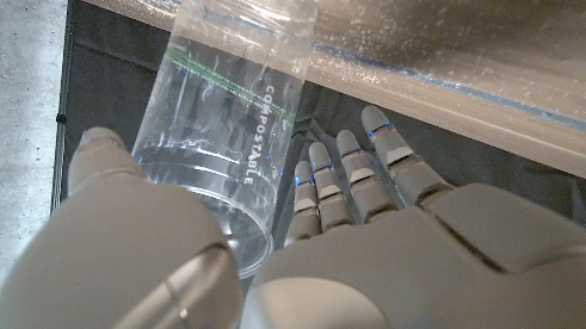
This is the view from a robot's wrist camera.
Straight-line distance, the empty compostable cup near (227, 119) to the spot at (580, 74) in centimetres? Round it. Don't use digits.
thirteen centimetres
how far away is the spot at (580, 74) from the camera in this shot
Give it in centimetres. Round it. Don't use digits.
ten centimetres
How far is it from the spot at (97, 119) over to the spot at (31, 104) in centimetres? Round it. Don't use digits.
twenty-three centimetres
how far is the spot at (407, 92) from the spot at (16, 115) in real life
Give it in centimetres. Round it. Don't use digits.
one hundred six centimetres
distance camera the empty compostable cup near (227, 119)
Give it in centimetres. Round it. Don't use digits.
eleven centimetres
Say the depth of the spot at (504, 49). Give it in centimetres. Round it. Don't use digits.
ten centimetres
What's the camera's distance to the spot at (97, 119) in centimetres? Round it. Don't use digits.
seventy-five centimetres
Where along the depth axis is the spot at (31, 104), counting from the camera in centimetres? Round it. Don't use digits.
seventy-nine centimetres
